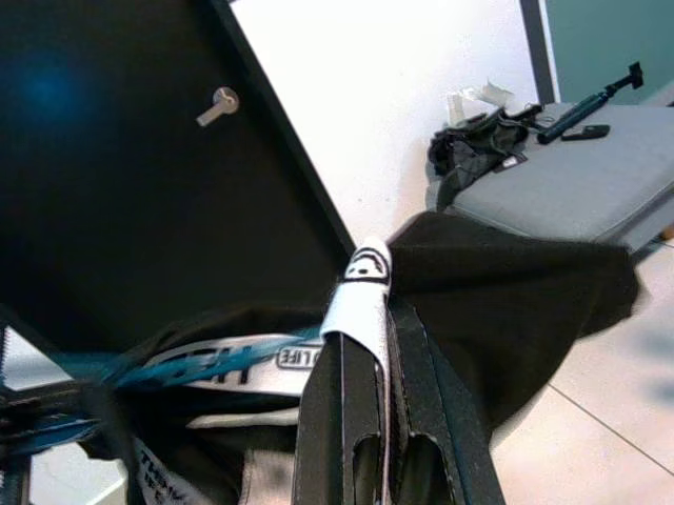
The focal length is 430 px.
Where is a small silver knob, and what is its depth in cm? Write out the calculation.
Position in the image: (219, 103)
Opposite edges: (211, 122), (233, 91)
Span in pixels = √((233 - 211)² + (122 - 91)²) = 38 px
True span ≈ 9.6 cm
Depth = focal length · true span / span in pixels = 430 · 9.6 / 38 = 108.6 cm
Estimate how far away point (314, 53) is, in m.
1.03
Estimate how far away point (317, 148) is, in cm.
110.9
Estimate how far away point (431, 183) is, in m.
1.26
